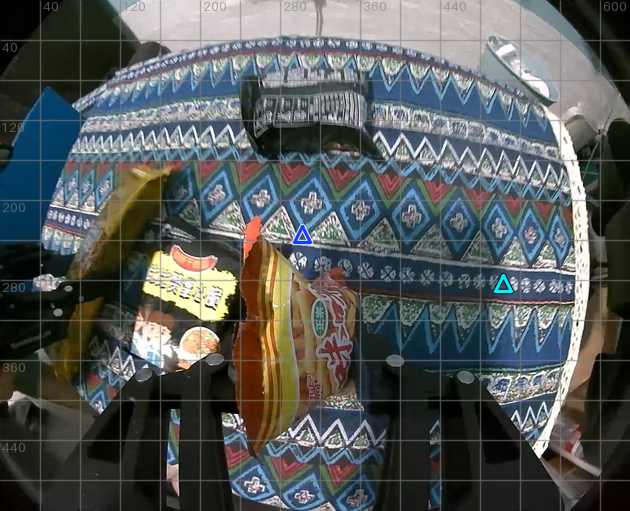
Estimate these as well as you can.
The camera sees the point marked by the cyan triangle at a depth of 13.2cm.
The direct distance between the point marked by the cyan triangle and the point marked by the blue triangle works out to 15.3cm.
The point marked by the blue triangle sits 16.3cm from the camera.
